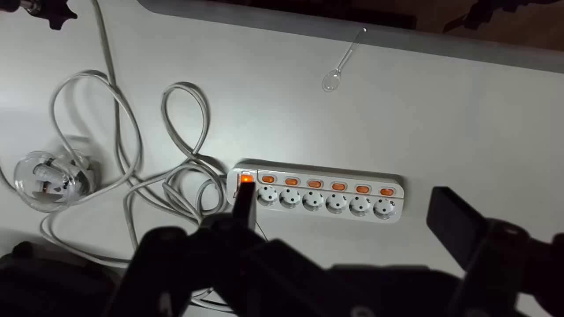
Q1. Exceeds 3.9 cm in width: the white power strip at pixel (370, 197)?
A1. Yes.

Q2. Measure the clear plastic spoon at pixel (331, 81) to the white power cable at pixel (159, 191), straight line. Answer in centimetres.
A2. Looks like 39.6 cm.

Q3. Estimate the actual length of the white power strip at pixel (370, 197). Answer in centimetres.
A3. Estimated 31.4 cm.

